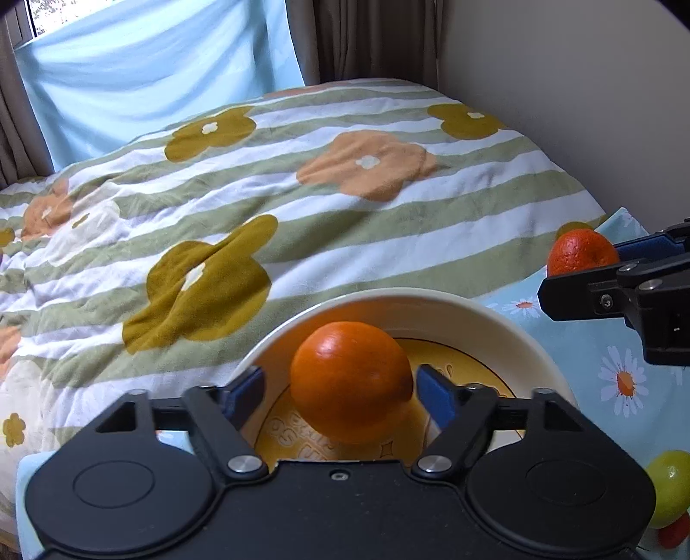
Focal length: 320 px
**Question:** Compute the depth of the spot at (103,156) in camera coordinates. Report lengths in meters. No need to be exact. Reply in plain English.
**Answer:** The spot at (103,156) is at a depth of 0.73 m.

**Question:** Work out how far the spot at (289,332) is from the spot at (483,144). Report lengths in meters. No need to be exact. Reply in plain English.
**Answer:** The Euclidean distance from the spot at (289,332) to the spot at (483,144) measures 0.71 m.

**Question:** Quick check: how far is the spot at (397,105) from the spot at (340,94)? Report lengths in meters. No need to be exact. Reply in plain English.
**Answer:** The 3D distance between the spot at (397,105) and the spot at (340,94) comes to 0.17 m.

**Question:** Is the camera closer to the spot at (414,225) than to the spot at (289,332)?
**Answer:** nope

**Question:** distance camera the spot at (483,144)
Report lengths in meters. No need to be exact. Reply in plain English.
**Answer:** Relative to the camera, the spot at (483,144) sits at a depth of 0.65 m.

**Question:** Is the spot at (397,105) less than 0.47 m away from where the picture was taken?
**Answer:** nope

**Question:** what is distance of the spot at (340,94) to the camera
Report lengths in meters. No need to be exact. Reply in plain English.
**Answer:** In camera coordinates, the spot at (340,94) has a depth of 0.83 m.

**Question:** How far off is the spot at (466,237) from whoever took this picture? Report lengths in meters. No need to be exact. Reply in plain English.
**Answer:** The spot at (466,237) sits 0.49 m from the camera.

